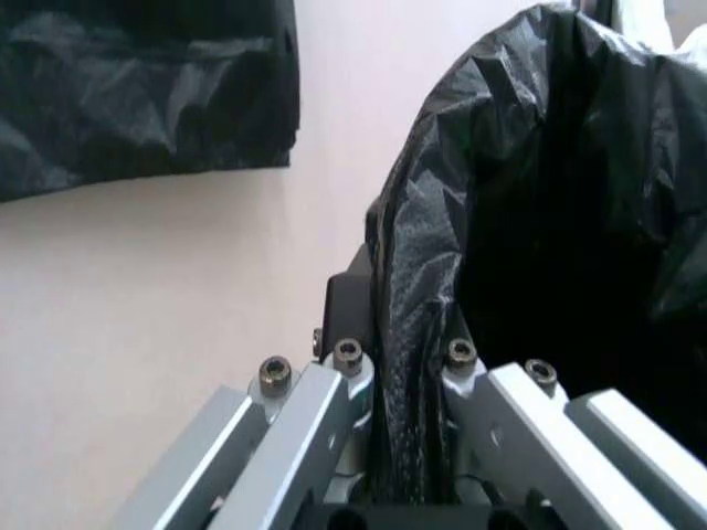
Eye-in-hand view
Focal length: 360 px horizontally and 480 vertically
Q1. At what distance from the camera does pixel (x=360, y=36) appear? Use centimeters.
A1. 55.0 centimeters or so.

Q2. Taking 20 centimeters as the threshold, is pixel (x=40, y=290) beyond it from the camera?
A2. Yes

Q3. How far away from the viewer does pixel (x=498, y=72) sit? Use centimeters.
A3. It's 12.6 centimeters away.

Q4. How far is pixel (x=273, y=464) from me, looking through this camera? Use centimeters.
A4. Its depth is about 6.4 centimeters.

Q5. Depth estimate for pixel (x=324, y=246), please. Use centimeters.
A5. The camera is 55.6 centimeters from pixel (x=324, y=246).

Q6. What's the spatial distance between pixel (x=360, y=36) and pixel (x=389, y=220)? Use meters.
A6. They're about 0.513 meters apart.

